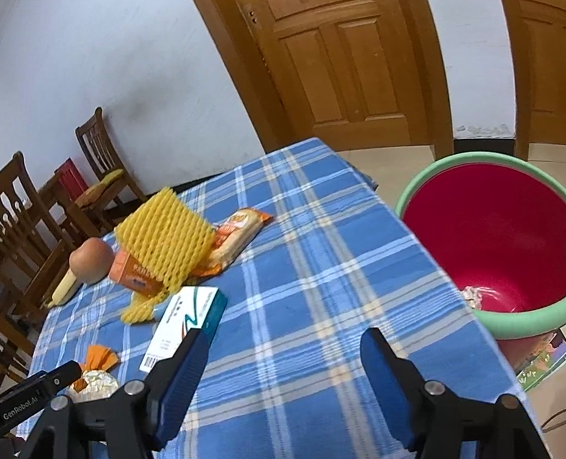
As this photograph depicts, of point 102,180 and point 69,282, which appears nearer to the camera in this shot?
point 69,282

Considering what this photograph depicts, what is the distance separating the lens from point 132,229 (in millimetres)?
233

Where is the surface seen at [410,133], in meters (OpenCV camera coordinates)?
(0.703, -0.551, 1.388)

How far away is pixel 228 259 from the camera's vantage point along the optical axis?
0.910 feet

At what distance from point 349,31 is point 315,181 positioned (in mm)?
1249

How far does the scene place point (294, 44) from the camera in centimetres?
126.2

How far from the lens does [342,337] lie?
0.177 m

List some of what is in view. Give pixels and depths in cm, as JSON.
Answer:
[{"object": "red bin", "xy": [501, 244], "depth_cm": 33.5}]

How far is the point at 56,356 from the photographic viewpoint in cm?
26.9

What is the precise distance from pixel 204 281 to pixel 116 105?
1798 mm

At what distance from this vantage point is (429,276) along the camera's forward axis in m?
0.189

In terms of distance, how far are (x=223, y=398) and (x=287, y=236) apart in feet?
0.546

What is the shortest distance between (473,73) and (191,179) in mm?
1736

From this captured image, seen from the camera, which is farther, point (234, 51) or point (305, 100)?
point (305, 100)

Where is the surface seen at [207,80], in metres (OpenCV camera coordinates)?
(-0.383, -0.785, 1.280)

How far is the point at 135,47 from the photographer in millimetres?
1182

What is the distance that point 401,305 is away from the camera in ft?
0.589
